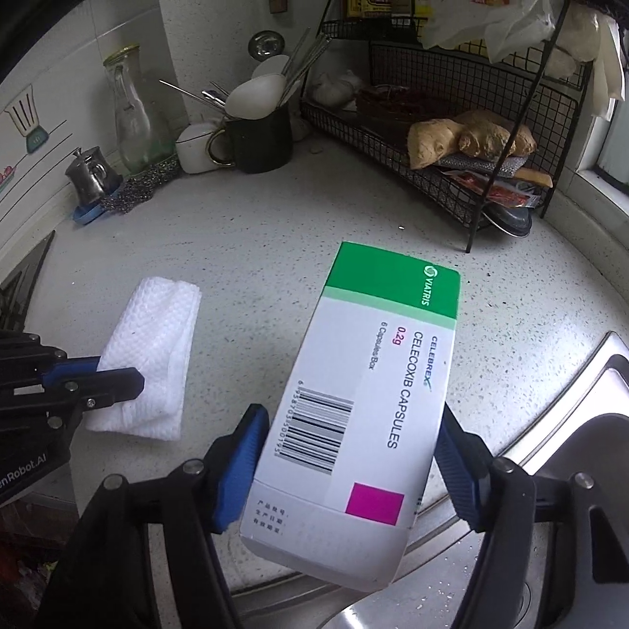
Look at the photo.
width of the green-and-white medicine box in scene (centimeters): 5
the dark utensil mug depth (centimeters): 31
